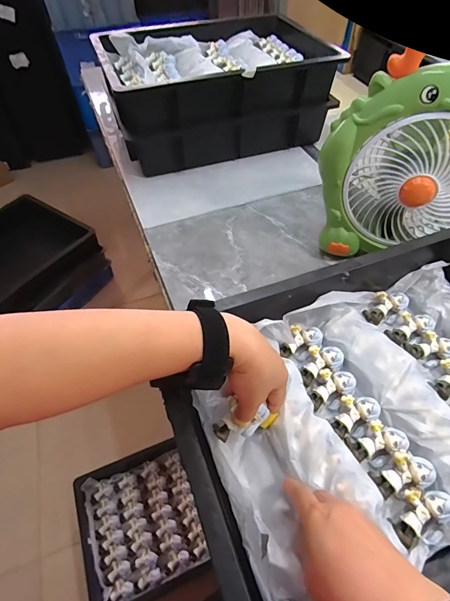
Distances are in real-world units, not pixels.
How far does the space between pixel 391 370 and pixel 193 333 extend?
0.895ft

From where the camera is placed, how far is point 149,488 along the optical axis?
0.93 meters

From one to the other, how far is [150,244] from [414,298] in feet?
1.34

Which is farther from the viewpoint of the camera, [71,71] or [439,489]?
[71,71]

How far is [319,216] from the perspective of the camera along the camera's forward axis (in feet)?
2.01

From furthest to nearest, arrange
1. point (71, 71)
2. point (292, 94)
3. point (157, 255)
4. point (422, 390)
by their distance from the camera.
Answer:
point (71, 71) > point (292, 94) > point (157, 255) > point (422, 390)

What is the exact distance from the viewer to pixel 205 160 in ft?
2.27

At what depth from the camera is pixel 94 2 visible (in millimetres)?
1530

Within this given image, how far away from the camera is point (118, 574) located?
82.0 centimetres

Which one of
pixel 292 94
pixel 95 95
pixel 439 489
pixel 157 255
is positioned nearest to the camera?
pixel 439 489

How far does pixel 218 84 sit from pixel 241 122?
0.10 m

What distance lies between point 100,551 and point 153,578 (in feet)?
0.49

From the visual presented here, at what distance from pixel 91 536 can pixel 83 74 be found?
1.26 metres

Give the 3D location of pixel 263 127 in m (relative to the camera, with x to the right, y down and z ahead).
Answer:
(0.077, -0.342, 0.685)

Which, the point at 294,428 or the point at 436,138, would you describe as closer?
the point at 294,428

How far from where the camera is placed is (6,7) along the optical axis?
5.942 ft

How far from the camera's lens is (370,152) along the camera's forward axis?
439mm

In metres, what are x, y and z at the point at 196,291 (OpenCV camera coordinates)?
(-0.042, -0.013, 0.511)

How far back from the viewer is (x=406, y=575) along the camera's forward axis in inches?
7.83

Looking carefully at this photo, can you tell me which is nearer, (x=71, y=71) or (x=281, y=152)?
(x=281, y=152)

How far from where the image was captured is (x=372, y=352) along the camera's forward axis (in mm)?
419

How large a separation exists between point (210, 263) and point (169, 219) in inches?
5.16

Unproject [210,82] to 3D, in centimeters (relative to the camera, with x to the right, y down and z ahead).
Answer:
(-2.3, -35.0, 55.7)
